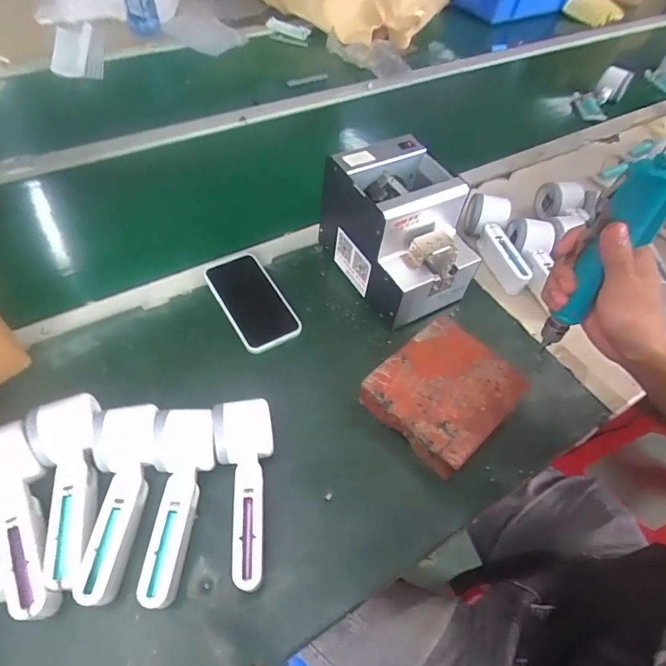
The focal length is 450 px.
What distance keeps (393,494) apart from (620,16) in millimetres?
1767

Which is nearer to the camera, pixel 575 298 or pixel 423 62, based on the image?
pixel 575 298

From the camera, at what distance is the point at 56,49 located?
92.1cm

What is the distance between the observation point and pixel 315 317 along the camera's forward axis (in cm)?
57.4

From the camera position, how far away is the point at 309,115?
89.8 centimetres

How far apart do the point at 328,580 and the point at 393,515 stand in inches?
3.43

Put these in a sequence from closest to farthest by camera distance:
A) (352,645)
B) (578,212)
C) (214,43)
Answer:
1. (352,645)
2. (578,212)
3. (214,43)

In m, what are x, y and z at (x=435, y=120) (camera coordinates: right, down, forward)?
(0.268, -0.556, 1.178)

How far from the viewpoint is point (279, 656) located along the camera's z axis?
37.0cm

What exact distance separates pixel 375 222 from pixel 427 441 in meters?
0.24

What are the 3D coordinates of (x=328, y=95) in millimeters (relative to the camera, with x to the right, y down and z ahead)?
(-9, -500, 944)

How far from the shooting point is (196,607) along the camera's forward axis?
0.39m

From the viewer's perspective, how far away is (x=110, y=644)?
1.200 feet

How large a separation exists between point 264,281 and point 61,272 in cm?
56.6

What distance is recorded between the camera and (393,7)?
1121 millimetres

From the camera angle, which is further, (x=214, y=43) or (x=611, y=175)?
(x=214, y=43)

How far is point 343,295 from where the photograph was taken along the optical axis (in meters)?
0.60

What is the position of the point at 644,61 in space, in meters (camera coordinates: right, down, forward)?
(1.179, -1.028, 1.701)

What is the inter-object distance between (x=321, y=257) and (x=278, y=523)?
36.4 cm

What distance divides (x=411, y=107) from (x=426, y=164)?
588 mm

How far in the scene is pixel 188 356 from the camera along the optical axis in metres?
0.52

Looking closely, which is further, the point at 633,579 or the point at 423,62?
the point at 423,62

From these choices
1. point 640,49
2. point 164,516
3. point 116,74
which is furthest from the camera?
point 640,49
